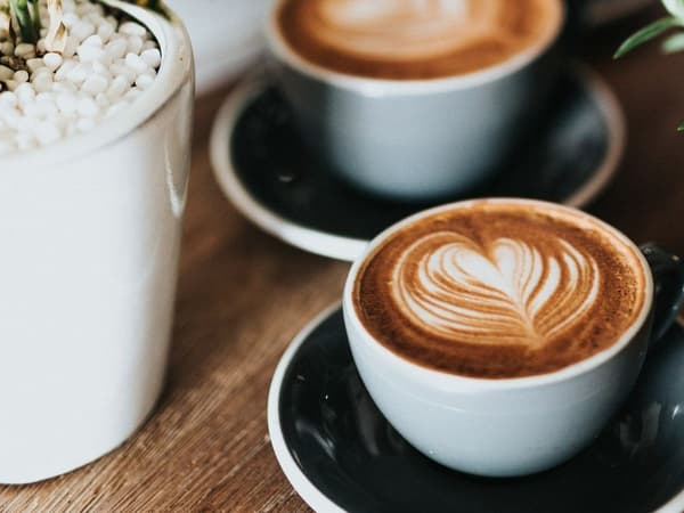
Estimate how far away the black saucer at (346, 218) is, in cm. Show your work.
Endpoints: (210, 166), (624, 150)
Actual span ≈ 16.3 cm
Apparent span = √((624 - 210)² + (166 - 150)²) = 414 px
Focal length ≈ 1770 px
Distance from the camera = focal length · actual span / apparent span = 1770 · 16.3 / 414 = 69.7 cm
